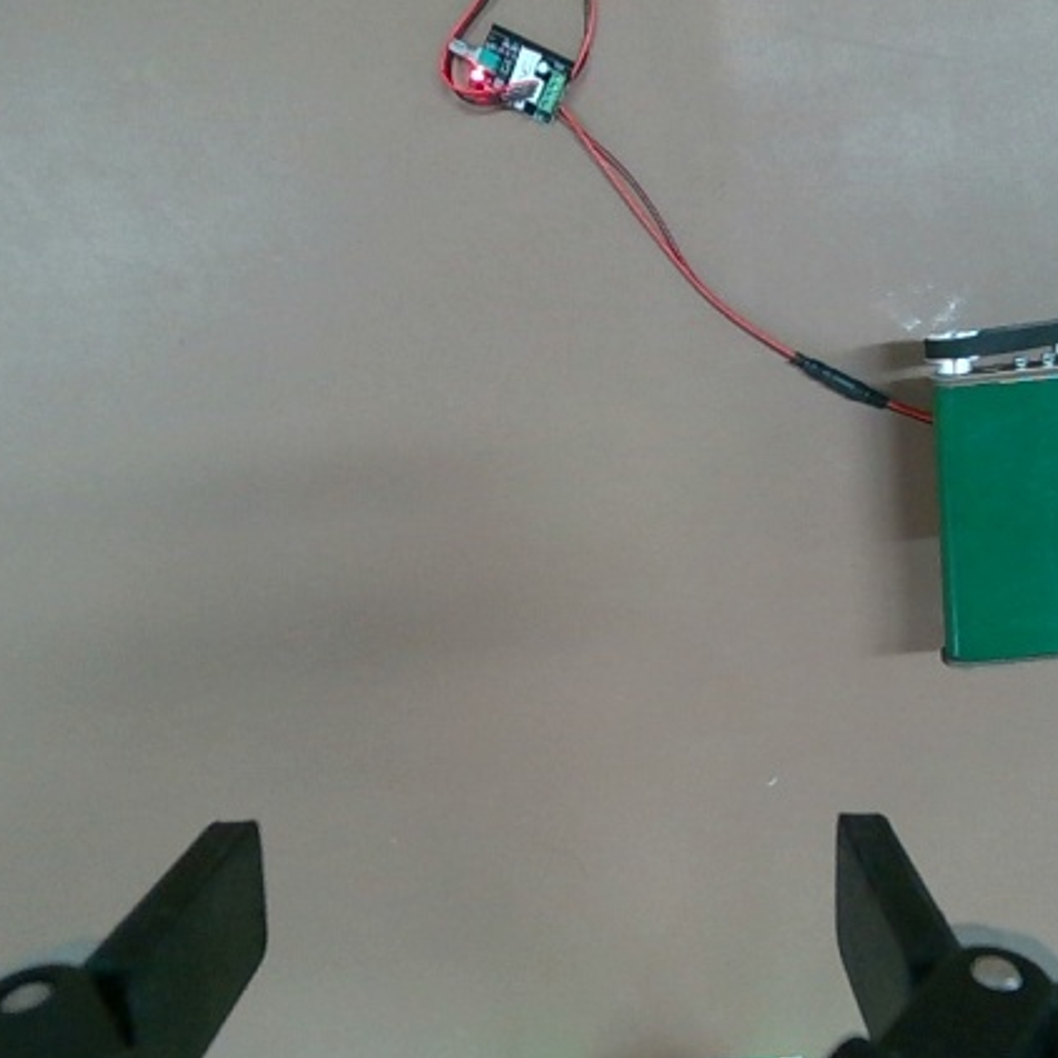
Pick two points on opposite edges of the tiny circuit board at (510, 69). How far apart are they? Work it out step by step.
True size ≈ 4.9 cm
Opposite edges: (480, 55), (562, 94)
Apparent size = sqrt((562 - 480)^2 + (94 - 55)^2) = 91 px
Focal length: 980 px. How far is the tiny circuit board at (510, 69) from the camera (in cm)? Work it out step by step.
Distance = focal length * true size / apparent size = 980 * 4.9 / 91 = 52.8 cm
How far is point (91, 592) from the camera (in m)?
0.603
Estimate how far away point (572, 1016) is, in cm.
65.5
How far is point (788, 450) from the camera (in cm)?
56.9
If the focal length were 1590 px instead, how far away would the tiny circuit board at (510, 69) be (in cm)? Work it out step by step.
Distance = focal length * true size / apparent size = 1590 * 4.9 / 91 = 85.6 cm
